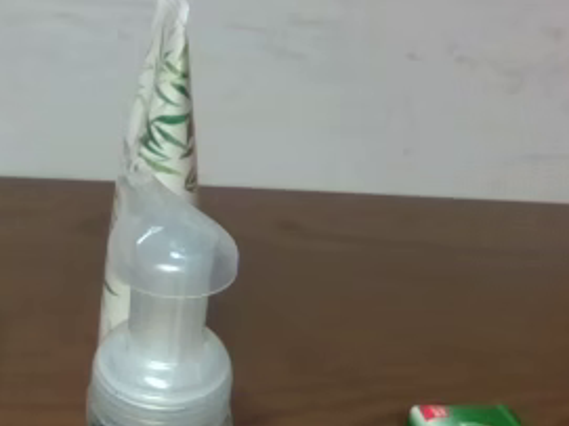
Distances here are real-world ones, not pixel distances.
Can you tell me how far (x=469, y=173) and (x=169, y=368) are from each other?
538mm

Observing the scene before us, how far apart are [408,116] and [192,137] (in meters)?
0.403

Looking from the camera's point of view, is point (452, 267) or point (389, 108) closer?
point (452, 267)

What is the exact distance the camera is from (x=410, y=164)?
65.6cm

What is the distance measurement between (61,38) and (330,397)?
35.2cm

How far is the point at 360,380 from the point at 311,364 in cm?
3.0

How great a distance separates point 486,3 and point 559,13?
0.066 m

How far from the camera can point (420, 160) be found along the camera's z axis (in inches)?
25.83

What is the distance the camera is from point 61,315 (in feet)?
1.350

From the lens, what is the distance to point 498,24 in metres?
0.612

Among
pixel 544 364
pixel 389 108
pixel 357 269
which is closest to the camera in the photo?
pixel 544 364

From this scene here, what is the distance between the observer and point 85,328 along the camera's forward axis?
1.327ft

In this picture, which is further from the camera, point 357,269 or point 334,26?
point 334,26

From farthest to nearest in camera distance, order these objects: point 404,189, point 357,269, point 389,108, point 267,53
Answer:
1. point 404,189
2. point 389,108
3. point 267,53
4. point 357,269

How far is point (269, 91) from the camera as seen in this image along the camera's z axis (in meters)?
0.595

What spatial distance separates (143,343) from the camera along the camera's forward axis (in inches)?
7.10

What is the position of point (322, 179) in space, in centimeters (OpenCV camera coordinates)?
(3.2, -3.0, 64.4)

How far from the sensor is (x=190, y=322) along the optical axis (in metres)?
0.178

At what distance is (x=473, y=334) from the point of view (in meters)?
0.473

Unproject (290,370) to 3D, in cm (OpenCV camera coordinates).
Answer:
(0.3, 9.4, 40.5)

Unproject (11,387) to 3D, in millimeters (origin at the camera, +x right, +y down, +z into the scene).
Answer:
(-147, 94, 346)

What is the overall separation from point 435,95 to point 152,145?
42.0cm

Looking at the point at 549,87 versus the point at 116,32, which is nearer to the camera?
the point at 116,32
